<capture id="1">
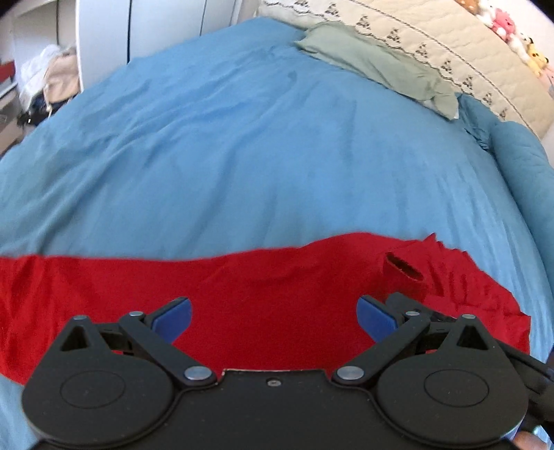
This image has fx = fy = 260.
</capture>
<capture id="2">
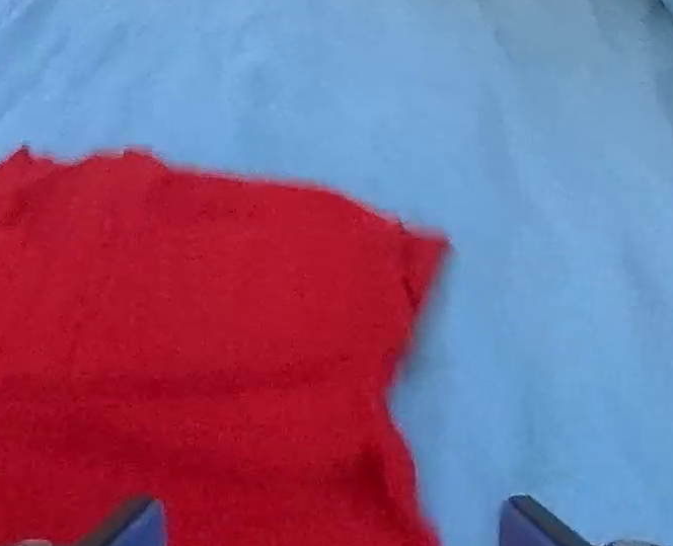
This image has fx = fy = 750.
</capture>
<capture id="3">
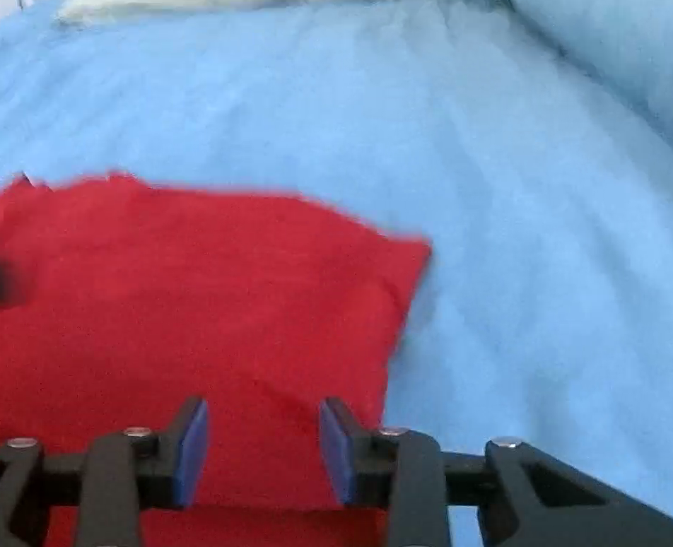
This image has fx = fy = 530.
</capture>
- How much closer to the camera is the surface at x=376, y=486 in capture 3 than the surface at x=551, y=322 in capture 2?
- 25.2 centimetres
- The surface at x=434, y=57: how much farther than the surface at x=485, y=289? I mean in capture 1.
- 52.1 centimetres
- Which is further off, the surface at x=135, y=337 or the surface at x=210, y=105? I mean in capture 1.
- the surface at x=210, y=105
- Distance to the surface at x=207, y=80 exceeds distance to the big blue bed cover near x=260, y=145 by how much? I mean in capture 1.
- 6.2 centimetres
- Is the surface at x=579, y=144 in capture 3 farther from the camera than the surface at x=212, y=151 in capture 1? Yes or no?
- yes
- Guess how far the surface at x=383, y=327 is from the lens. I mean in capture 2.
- 33.3 centimetres
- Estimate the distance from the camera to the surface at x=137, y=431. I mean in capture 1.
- 3.6 centimetres
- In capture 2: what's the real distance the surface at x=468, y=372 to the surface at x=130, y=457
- 14.5 centimetres
